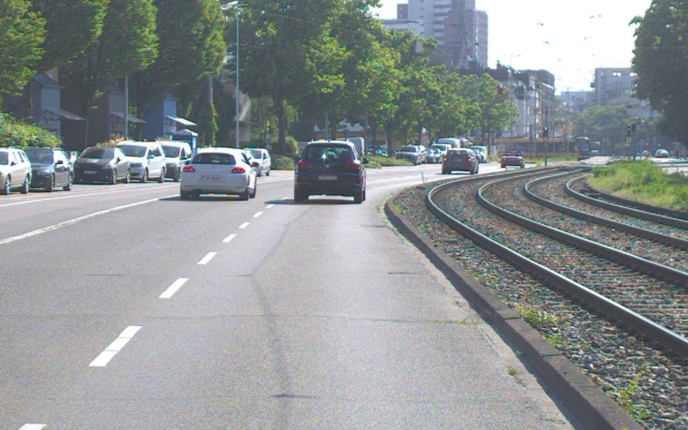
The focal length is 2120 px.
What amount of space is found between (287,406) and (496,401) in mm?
1360

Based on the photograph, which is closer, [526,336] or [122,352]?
[122,352]

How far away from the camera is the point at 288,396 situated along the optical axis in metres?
13.1

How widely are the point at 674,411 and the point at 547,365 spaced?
244 cm

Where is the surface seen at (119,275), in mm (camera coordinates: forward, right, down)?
(24124, -2544, 687)

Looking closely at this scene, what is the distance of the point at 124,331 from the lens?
17238 millimetres

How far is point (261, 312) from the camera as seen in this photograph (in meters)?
19.4

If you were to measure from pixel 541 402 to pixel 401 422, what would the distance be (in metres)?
1.31

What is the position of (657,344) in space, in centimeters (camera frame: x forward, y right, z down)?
(1707, 252, 104)

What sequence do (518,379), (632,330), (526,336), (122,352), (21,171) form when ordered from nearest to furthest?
(518,379), (122,352), (526,336), (632,330), (21,171)

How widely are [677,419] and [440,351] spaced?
164 inches

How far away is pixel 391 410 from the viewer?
12.6 m

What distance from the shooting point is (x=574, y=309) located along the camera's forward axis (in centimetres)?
2090

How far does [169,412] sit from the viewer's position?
12348 millimetres

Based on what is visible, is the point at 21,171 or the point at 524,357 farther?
the point at 21,171

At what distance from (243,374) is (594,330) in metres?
4.79

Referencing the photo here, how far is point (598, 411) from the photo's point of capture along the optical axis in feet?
39.3

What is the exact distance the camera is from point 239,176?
2153 inches

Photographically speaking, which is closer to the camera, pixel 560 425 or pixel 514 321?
pixel 560 425

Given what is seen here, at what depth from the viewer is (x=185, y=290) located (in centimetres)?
2184

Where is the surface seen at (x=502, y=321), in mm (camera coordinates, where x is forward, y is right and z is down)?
(18847, 1406, 937)

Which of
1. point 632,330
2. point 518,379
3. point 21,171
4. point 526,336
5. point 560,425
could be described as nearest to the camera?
point 560,425

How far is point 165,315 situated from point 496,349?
3624 millimetres
